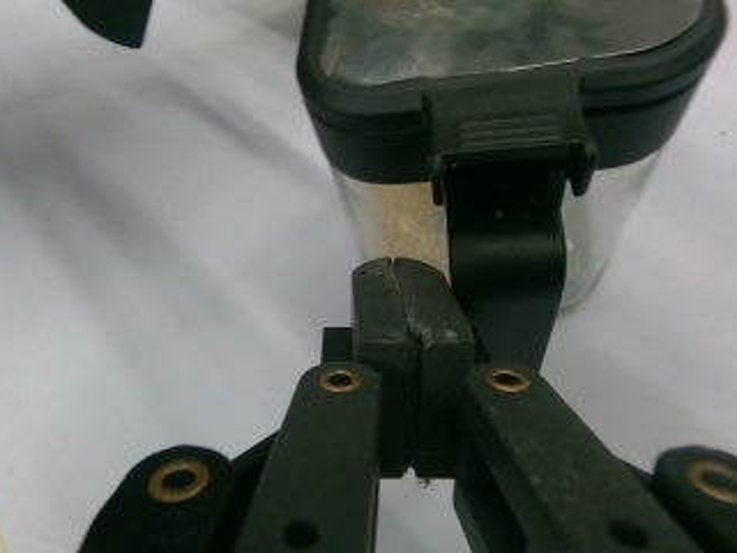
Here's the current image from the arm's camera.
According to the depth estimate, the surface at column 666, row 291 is 15.0cm from the camera.
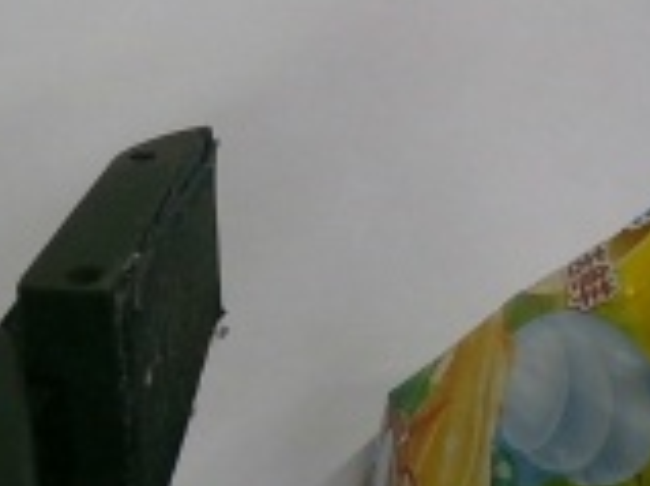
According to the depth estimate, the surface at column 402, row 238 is 23.4cm from the camera.
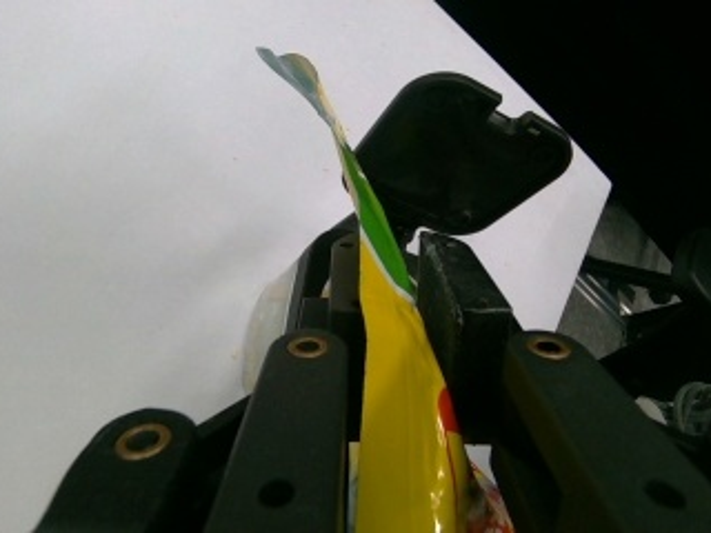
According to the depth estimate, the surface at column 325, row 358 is 7.3cm from the camera.
